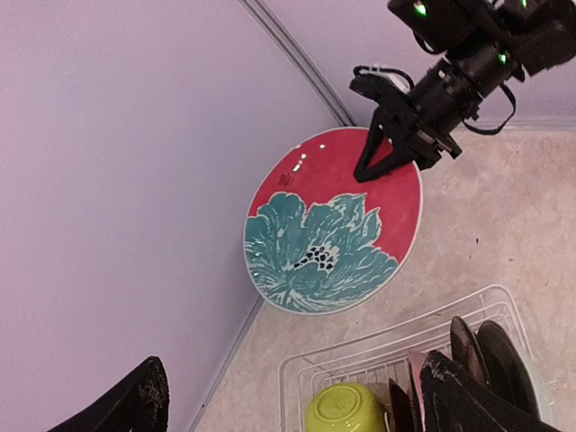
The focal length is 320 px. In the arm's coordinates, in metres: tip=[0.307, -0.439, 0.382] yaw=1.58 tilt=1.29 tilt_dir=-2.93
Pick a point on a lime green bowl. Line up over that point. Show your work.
Lime green bowl: pixel (345, 407)
Going straight down, the gripper lands at: (460, 417)
Error right in the picture ≈ -0.119 m
Error up in the picture ≈ 0.038 m
Picture right, in the arm's axes = (cos(yaw), sin(yaw)) = (cos(1.58), sin(1.58)) = (-0.009, 1.000)
Picture up, in the arm's axes = (-sin(yaw), cos(yaw)) = (-1.000, -0.009)
Move = error right × picture right + error up × picture up = -0.119 × (-0.009, 1.000) + 0.038 × (-1.000, -0.009) = (-0.037, -0.119) m
Goal = tip + move = (0.307, -0.439) + (-0.037, -0.119) = (0.270, -0.558) m
Length of the move = √((-0.037)² + (-0.119)²) = 0.125 m
Lined up to begin with (within 0.02 m)? 0.125 ≥ 0.02, so no
